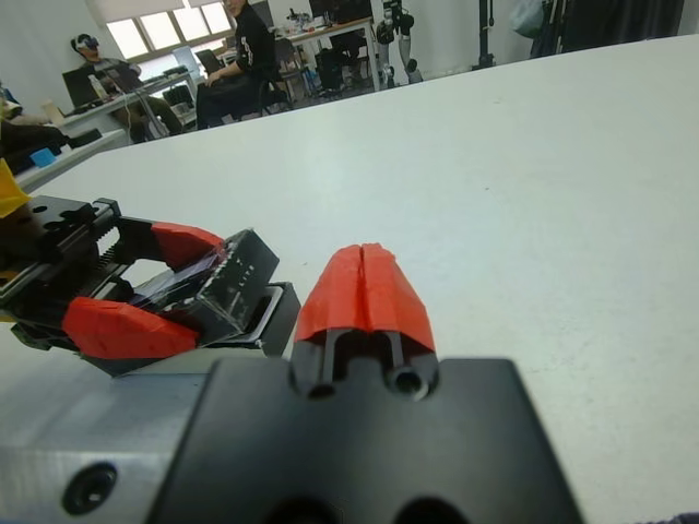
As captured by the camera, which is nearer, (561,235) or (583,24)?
(561,235)

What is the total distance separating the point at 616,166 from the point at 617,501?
0.211 metres

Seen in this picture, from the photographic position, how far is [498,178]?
0.782 feet

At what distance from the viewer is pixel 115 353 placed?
138mm

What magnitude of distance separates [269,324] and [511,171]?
20.6cm

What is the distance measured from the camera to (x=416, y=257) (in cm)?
19.5

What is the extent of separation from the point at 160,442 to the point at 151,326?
0.178 ft

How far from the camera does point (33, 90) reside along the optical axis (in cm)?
253.0

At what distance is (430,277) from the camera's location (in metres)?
0.178

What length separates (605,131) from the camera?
25.4 centimetres

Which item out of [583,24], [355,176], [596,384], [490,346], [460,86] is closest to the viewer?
[596,384]

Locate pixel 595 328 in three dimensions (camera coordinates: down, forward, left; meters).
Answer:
(0.019, 0.134, -0.097)

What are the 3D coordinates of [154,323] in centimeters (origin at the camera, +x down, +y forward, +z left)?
(1.6, 13.0, 8.2)

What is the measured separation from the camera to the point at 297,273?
0.690 feet

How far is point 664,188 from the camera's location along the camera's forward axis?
18.8 centimetres

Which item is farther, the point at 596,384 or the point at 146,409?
the point at 146,409

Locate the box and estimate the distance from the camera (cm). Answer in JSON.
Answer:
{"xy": [273, 318], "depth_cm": 15.1}

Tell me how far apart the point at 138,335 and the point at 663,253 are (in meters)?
0.238
